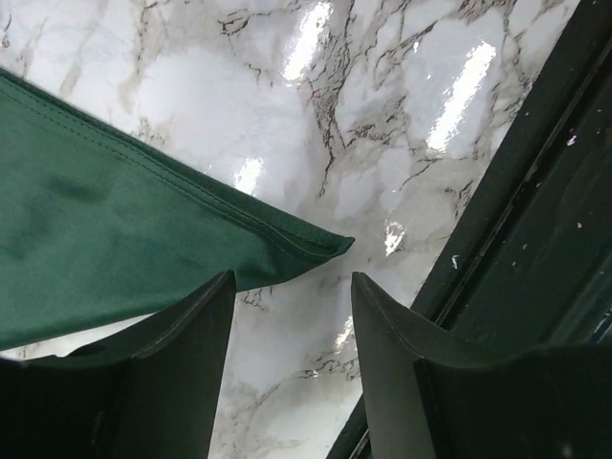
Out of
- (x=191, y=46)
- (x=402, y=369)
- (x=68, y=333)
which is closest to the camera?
(x=402, y=369)

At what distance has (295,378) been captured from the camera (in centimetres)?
18.8

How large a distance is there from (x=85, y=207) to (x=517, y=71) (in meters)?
0.198

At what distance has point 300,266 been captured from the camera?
0.166 metres

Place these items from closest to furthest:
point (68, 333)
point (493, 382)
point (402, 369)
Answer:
point (493, 382) < point (402, 369) < point (68, 333)

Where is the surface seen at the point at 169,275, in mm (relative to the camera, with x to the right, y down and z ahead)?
(-63, 19, 169)

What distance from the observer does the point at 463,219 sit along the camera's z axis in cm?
16.6

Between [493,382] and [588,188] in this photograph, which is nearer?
[493,382]

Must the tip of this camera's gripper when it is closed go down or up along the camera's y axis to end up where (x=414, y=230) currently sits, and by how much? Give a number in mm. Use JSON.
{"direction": "up", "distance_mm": 20}

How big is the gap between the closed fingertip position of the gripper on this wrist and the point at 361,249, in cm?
4.0

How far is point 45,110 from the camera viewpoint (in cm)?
16.3

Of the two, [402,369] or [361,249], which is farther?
[361,249]

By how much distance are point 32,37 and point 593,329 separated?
0.283 metres

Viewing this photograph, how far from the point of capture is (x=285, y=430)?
0.194 m

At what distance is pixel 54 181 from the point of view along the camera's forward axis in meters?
0.171

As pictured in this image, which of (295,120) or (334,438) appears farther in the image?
(334,438)

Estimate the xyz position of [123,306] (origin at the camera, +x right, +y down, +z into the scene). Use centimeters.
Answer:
(-8.6, 3.4, 17.3)

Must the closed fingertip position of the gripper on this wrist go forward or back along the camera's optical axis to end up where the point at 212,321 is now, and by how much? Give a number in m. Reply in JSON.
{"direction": "back", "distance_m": 0.035}

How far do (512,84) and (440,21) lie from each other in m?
0.039

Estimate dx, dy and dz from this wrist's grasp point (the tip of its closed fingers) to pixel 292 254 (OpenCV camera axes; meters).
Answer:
(-0.001, -0.010, 0.014)

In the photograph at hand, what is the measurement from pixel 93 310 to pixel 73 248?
31 mm

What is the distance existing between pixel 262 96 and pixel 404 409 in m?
0.135

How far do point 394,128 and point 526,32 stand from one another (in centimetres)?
6.3

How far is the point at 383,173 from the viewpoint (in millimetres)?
164

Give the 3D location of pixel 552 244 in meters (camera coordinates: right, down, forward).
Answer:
(0.109, 0.005, 0.166)

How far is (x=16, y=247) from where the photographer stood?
179 millimetres

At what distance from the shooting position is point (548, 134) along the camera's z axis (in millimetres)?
157
